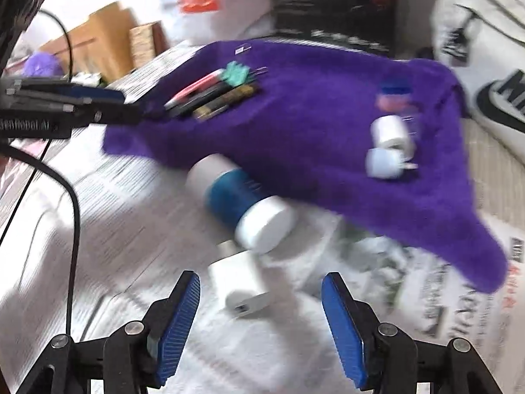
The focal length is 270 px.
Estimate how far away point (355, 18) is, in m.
0.304
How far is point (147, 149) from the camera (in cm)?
24.3
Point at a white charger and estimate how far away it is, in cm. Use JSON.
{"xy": [241, 282], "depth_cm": 13.9}
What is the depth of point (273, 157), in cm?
17.4
